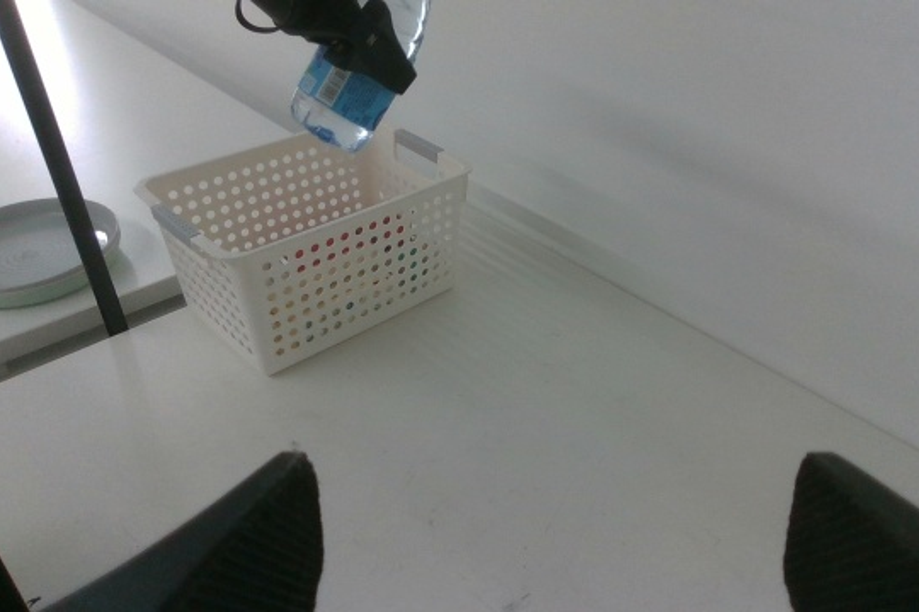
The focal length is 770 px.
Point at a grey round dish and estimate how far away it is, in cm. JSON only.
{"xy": [29, 252], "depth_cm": 82.2}
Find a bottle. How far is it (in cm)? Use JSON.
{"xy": [344, 102], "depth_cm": 55.2}
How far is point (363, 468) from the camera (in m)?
0.620
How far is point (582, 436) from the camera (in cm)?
66.2
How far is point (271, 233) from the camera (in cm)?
83.3
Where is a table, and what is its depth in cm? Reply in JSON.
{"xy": [650, 425], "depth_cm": 67.6}
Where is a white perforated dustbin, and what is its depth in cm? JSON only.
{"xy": [310, 247], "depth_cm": 66.0}
